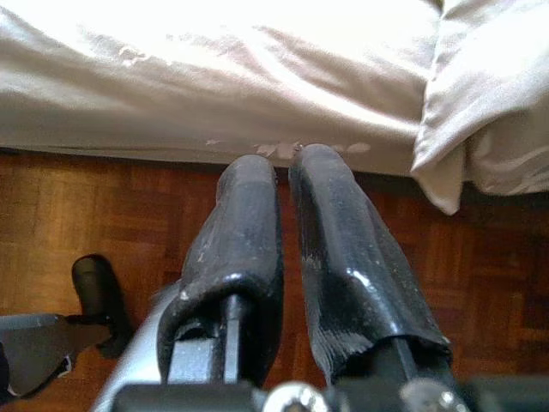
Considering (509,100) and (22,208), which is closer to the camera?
(509,100)

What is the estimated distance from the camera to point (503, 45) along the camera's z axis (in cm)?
21.6

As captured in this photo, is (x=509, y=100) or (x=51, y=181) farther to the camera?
(x=51, y=181)

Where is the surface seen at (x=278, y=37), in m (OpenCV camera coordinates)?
(0.006, -0.131, 0.275)

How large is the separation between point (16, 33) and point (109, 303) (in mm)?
540

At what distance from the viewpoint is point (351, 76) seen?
0.284 meters

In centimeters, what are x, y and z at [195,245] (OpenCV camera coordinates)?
(-1.5, 0.9, 7.0)

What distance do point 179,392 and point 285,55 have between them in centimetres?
27.0

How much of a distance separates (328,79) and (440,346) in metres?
0.254

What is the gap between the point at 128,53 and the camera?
10.59 inches

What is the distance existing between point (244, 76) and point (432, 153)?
0.157 metres

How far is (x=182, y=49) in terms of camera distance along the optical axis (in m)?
0.270

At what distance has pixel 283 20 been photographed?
0.274 m

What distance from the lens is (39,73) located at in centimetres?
27.8

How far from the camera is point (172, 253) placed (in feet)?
2.287

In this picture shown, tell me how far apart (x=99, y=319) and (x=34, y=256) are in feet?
0.589

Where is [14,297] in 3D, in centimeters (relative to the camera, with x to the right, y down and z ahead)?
(-50.0, 18.8, 67.4)

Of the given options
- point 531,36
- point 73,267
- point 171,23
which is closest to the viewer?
point 531,36

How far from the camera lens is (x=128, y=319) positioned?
689 millimetres

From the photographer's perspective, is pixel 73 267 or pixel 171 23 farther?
pixel 73 267

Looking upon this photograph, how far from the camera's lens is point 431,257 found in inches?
30.09

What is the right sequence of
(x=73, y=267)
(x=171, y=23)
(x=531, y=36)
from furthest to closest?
(x=73, y=267) → (x=171, y=23) → (x=531, y=36)

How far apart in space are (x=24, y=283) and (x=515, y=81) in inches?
32.29
